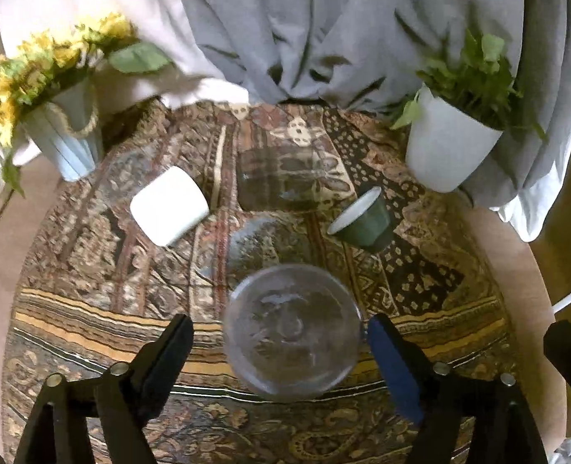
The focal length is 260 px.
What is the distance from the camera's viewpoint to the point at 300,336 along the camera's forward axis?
10.3 cm

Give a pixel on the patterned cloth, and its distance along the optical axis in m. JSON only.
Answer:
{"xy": [325, 445], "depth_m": 0.158}

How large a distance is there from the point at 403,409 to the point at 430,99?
0.352m

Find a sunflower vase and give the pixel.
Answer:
(62, 136)

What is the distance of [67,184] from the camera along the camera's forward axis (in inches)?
12.61

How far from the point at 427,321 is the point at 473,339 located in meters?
0.073

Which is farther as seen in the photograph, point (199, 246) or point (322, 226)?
point (322, 226)

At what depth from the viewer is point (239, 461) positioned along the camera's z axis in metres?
0.144

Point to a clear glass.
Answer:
[279,182]

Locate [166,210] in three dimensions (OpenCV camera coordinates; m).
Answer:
(-0.117, -0.022, 0.235)

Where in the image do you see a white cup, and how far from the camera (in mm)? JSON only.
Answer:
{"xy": [169, 205], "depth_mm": 235}

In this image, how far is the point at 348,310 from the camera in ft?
0.359

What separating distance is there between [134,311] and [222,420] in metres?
0.135

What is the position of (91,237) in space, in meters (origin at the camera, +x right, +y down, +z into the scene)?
(-0.250, 0.004, 0.262)

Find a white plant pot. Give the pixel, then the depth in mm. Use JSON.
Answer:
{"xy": [446, 144], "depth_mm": 293}

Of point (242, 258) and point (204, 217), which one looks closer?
point (242, 258)

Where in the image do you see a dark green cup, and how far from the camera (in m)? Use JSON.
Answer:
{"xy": [363, 221], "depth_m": 0.239}

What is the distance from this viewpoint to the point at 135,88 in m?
0.353

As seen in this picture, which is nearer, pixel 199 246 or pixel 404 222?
pixel 199 246

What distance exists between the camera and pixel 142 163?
0.352m

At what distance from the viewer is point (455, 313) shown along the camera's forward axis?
240 mm

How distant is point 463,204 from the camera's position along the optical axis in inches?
14.24

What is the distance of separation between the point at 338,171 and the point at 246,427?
0.341 meters
